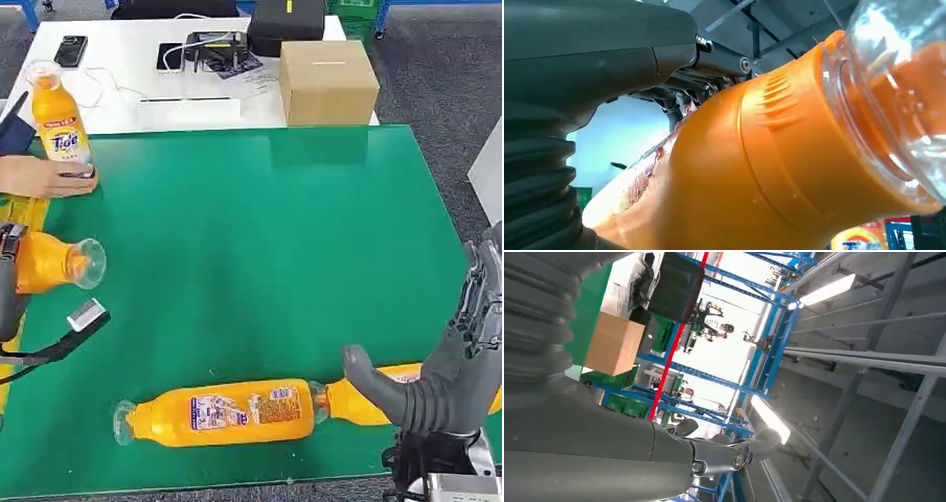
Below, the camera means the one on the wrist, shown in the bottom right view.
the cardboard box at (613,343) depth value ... 81.8 cm
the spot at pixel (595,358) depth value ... 81.7 cm
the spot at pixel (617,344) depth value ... 81.9 cm
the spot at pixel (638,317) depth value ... 114.1 cm
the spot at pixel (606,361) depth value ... 82.2 cm
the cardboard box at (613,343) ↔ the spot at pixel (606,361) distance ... 7.0 cm
